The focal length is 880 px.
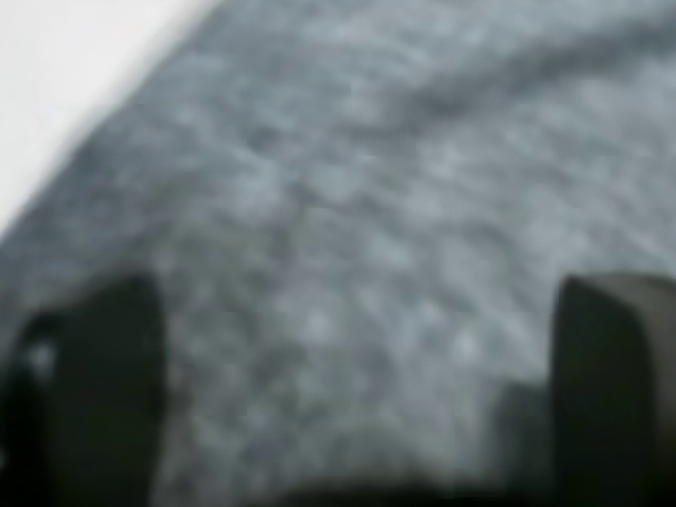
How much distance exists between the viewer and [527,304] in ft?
0.421

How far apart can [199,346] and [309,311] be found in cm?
1.6

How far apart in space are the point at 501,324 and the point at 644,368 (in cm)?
4.5

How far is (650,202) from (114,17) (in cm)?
9.4

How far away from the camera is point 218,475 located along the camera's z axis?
4.42 inches

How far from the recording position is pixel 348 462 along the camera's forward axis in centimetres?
11.4

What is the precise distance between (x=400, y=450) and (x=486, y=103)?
6.1 cm

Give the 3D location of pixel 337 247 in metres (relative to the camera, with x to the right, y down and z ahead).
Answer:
(0.000, 0.000, 0.129)

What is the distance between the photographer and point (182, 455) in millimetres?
113

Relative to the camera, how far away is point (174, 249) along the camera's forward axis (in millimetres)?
126

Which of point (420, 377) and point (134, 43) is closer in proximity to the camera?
point (420, 377)

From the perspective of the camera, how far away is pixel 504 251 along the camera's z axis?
0.133 meters

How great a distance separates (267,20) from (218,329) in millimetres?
58

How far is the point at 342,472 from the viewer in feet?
0.372

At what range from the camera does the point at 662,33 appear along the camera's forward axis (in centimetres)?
16.7

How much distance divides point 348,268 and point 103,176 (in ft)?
0.126

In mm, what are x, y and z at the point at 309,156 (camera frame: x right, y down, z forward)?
(-4, -14, 136)

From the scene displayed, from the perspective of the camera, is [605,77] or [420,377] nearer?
[420,377]

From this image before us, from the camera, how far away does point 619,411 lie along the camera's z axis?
87 mm

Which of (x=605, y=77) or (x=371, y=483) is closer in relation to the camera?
(x=371, y=483)

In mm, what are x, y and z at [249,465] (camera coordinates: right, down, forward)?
(-11, 28, 113)
